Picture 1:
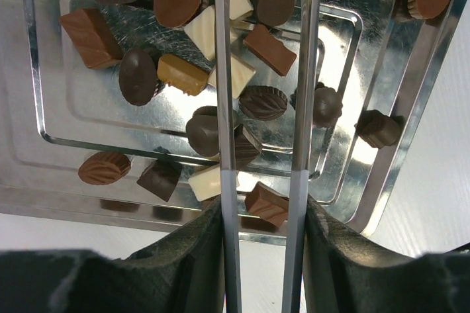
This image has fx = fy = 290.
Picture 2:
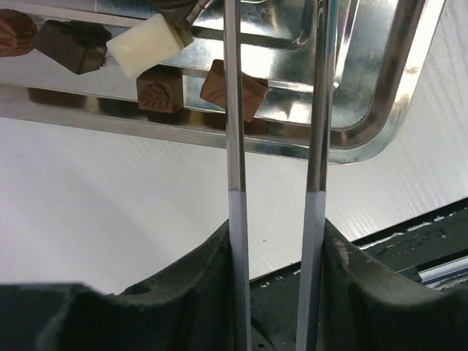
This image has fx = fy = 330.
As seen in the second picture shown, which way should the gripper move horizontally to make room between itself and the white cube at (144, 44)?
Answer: Right
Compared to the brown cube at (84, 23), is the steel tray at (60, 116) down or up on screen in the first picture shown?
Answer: Down
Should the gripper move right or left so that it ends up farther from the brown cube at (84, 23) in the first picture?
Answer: Right
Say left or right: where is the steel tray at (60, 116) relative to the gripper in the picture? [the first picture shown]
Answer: Left
